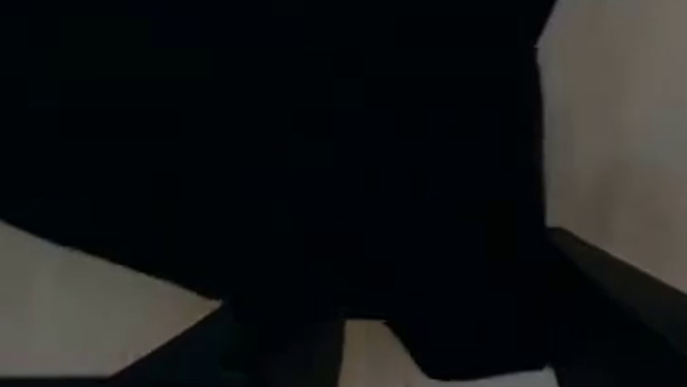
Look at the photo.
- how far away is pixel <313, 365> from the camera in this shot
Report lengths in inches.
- Approx. 3.2 inches
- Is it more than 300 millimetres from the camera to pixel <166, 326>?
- Nope
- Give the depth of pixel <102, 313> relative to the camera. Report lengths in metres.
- Approx. 0.133 metres
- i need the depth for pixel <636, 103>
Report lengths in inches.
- Approx. 4.6 inches
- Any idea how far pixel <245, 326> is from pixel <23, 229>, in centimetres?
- Approx. 8.0 centimetres
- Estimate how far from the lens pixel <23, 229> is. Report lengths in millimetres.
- Approx. 131 millimetres
